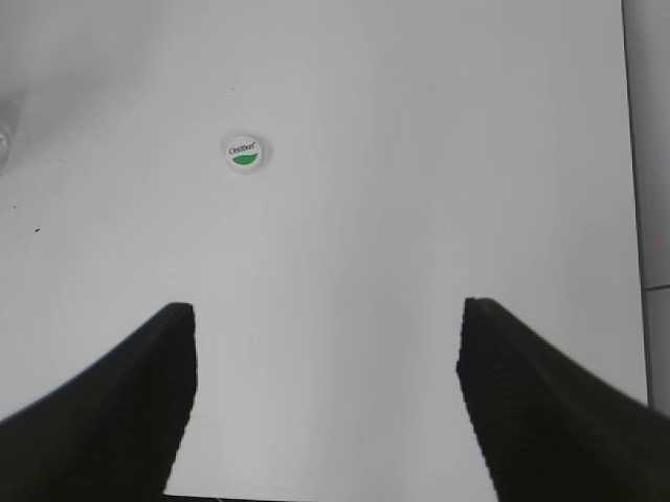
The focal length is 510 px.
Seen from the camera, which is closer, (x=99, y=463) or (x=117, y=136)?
(x=99, y=463)

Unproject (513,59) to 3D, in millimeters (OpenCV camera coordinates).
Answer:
(164, -161, 482)

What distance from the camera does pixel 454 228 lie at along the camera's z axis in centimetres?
44.3

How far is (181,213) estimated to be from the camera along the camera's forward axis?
420 mm

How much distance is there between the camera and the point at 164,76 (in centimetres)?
44.2

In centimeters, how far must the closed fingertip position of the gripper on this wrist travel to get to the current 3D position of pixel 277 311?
29.8

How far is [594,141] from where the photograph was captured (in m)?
0.474

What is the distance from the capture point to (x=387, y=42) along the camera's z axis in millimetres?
472

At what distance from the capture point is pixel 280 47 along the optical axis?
18.08 inches

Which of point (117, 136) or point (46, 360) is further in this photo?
point (117, 136)

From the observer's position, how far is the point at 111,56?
0.440 m

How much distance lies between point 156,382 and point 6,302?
0.368 m

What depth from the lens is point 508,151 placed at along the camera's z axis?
463 mm

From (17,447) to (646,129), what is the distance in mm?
571

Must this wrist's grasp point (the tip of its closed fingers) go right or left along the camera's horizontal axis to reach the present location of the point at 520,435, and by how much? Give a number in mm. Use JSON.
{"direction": "right", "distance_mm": 33}

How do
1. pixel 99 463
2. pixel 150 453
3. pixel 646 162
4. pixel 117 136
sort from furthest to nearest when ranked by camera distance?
1. pixel 646 162
2. pixel 117 136
3. pixel 150 453
4. pixel 99 463

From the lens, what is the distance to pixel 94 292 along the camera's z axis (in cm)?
40.0

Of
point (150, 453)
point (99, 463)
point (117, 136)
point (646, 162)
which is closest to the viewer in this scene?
point (99, 463)

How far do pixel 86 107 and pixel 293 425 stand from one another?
308 millimetres

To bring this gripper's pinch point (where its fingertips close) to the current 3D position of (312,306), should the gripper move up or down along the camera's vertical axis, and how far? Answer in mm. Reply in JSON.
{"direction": "down", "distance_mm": 36}

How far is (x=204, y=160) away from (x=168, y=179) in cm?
3.3

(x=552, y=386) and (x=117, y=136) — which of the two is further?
(x=117, y=136)

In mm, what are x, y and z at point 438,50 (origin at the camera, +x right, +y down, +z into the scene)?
(93, -167, 475)

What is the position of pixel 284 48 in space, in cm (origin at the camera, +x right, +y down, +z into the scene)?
(-4.7, -16.3, 45.9)

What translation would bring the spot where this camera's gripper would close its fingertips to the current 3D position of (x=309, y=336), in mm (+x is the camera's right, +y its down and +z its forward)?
(-21, 58, 290)

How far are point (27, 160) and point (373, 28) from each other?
314 millimetres

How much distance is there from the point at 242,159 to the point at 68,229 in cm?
14.6
